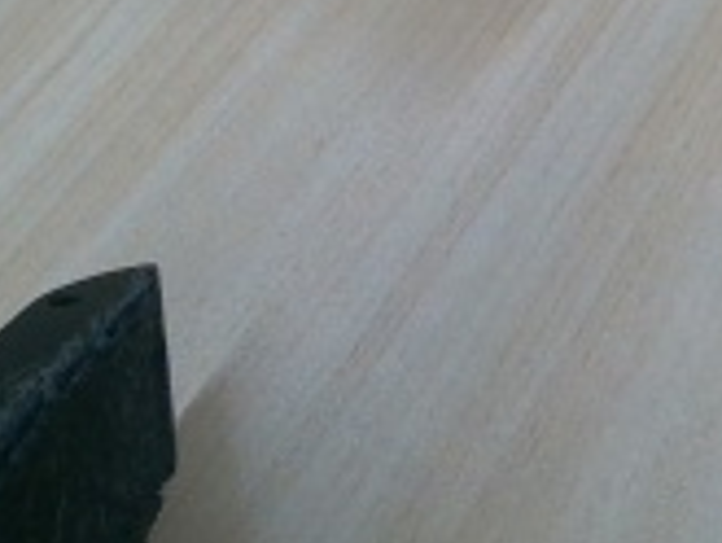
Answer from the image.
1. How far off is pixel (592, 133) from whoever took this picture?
approx. 0.121 m
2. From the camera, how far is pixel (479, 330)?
approx. 0.109 m
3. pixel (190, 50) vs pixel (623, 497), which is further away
pixel (190, 50)
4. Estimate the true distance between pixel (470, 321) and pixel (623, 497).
approx. 0.026 m
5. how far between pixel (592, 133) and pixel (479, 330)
approx. 0.032 m
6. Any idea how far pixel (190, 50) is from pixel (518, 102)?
approx. 0.045 m
